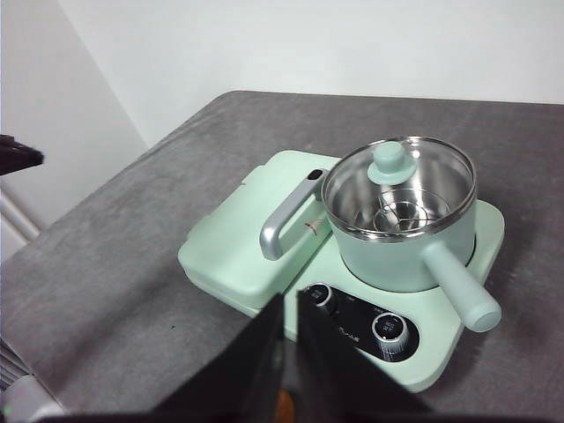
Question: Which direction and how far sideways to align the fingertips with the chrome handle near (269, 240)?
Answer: 2.3 cm left

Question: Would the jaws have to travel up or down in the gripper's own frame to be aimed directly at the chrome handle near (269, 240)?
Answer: down

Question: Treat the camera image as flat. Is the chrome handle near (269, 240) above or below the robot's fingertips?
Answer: above

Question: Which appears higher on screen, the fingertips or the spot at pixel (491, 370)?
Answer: the fingertips

